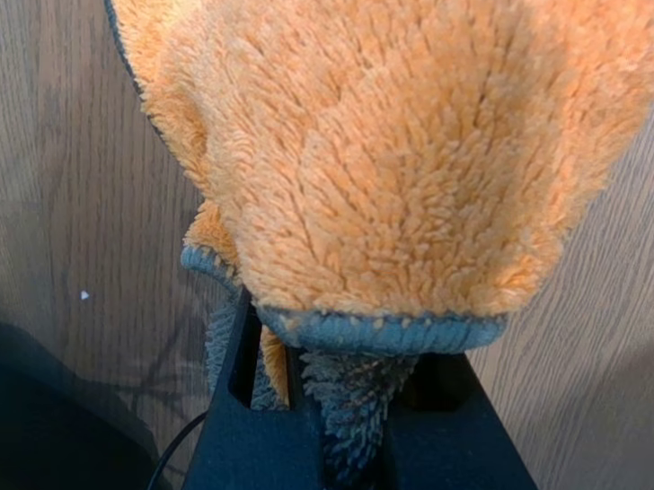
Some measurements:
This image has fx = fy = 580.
how far away is the point at 47,19 from the camera in this shot
In centimetres, please. Roughly is fine.
Approx. 40 centimeters.
the point at 92,50 vs the point at 626,244, which is further away
The point at 626,244.
What depth does the camera see the point at 8,154 at in centimetres? Roughly is fine.
Approx. 44 centimeters.
